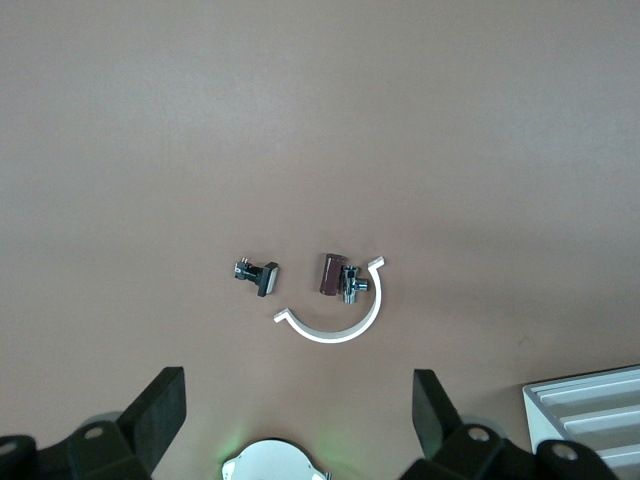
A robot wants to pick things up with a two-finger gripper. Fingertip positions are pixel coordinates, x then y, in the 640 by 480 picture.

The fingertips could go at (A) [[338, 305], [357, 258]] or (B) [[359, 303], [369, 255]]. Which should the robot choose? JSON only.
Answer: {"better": "A", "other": "blocked"}

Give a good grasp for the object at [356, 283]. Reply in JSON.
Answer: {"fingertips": [[338, 301], [344, 252]]}

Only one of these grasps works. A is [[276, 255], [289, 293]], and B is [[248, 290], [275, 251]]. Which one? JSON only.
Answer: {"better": "B", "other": "slips"}

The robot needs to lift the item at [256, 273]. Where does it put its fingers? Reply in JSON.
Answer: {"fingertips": [[256, 255], [260, 302]]}

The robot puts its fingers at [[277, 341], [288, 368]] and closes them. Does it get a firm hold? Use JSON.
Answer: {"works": false, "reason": "misses"}

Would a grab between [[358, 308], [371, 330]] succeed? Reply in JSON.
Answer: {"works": true}

